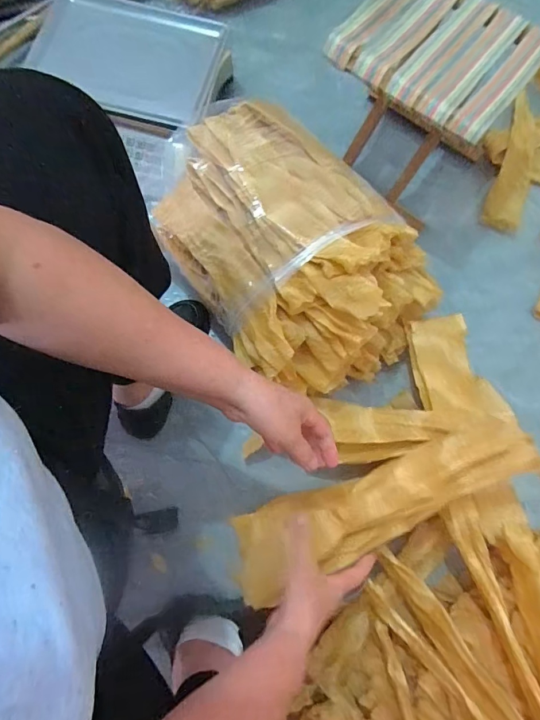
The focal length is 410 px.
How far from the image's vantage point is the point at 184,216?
2.009ft

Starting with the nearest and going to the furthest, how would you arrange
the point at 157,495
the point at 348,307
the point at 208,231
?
the point at 348,307
the point at 208,231
the point at 157,495

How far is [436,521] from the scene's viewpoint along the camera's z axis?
2.142ft

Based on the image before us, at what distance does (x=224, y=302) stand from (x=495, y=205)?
1.893ft

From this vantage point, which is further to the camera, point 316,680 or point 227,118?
point 227,118

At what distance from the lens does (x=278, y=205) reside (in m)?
0.582

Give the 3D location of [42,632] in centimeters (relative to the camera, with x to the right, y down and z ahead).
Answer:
(-10.7, 12.9, 18.7)

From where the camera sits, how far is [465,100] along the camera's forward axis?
596 millimetres

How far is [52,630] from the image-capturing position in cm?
19.1

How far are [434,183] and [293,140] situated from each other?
370 millimetres

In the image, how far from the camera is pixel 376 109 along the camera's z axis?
75.1 cm

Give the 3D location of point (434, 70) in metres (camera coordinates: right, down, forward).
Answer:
(0.232, -0.411, 0.601)

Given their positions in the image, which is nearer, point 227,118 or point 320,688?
point 320,688

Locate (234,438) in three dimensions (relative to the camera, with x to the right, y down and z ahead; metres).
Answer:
(-0.063, 0.136, 0.708)

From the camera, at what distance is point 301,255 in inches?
21.88

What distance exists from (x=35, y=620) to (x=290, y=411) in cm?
24.3

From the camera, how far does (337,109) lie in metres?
0.960

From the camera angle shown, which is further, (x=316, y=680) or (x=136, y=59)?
(x=136, y=59)

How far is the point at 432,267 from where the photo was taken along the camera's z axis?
82.5 centimetres

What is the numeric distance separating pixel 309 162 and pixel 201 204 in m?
0.174

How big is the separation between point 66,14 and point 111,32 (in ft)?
0.328

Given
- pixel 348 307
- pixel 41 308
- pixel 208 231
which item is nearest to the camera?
pixel 41 308

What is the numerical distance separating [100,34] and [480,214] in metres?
0.843
